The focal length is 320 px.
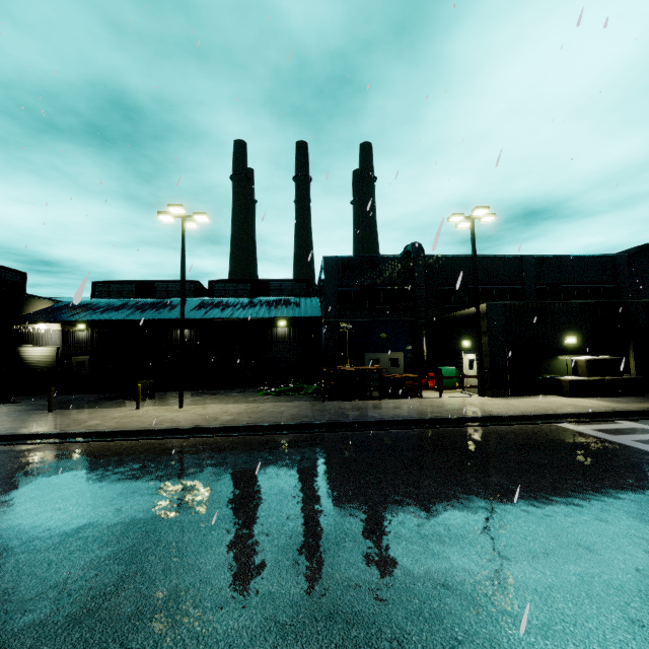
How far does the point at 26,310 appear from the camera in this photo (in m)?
26.6

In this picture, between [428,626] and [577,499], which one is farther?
[577,499]

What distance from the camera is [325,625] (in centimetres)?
339

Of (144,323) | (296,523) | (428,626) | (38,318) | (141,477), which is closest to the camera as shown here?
(428,626)

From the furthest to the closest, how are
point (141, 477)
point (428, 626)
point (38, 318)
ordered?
point (38, 318) > point (141, 477) > point (428, 626)

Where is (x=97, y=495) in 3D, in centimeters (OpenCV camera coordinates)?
(-470, 354, 672)

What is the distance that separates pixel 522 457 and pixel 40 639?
949cm

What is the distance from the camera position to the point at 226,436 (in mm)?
11227

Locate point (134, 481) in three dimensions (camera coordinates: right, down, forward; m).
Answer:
(-4.36, 3.59, 7.45)

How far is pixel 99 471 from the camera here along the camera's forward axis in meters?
8.16

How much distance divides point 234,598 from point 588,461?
863cm

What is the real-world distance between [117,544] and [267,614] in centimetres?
290

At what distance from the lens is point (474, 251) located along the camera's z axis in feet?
57.8

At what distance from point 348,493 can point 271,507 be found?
1557 mm

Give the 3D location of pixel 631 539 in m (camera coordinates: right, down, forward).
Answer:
(4.48, 3.15, 4.74)

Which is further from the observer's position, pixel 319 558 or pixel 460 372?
pixel 460 372

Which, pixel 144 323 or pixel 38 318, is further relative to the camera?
pixel 144 323

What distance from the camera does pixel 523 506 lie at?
582cm

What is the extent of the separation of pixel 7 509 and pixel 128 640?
5.02m

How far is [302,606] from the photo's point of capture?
3.64 metres

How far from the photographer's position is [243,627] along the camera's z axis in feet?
11.1

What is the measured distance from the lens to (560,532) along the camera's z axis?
4969 mm

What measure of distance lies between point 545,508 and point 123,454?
10480 millimetres
